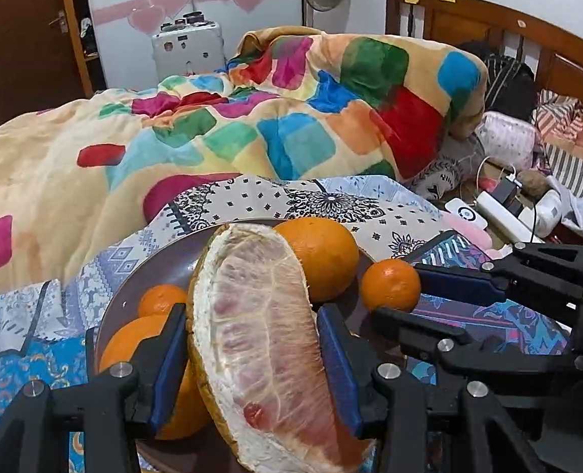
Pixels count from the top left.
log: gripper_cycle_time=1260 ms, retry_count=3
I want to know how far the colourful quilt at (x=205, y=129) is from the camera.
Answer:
50.2cm.
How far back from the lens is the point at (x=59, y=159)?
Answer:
40.4cm.
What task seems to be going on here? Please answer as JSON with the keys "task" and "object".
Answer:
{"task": "grasping or placing a piece of fruit at a plate", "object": "large peeled citrus segment"}
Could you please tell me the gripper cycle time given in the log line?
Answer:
The gripper cycle time in the log line is 1260 ms.
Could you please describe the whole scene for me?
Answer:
A dark gripper is reaching over a round brown plate that holds a large peeled citrus segment and several orange fruits. The plate rests on a patterned cloth, and a bunched-up blanket with colourful patches lies behind it. Further back there are wooden furniture parts and a clutter of small items with white cables.
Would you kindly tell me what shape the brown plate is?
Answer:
The brown plate is round.
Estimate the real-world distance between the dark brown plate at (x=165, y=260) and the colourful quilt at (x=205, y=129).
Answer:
34.9cm.
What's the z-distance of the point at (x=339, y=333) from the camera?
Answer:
9.9cm.
